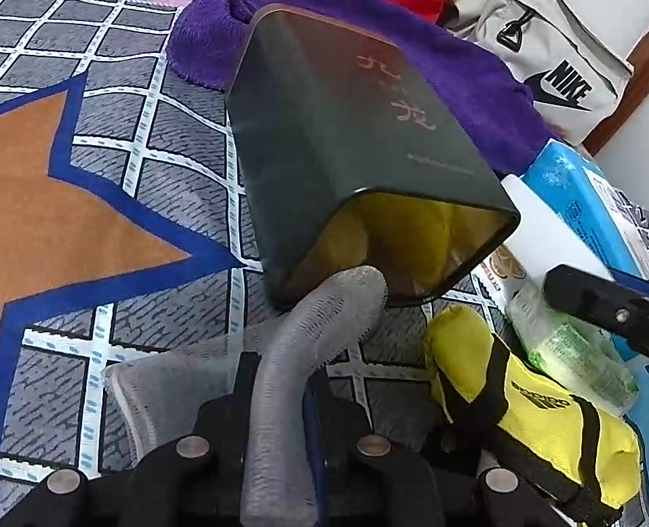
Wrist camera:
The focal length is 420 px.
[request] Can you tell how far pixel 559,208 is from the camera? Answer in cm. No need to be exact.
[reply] About 25 centimetres
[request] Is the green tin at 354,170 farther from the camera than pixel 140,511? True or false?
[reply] True
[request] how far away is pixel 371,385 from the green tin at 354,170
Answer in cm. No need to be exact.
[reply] About 8 centimetres
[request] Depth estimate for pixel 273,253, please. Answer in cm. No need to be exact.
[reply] About 14 centimetres
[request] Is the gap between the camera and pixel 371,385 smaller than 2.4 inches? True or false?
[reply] False
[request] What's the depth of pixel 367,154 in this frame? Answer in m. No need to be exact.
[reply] About 0.11 metres
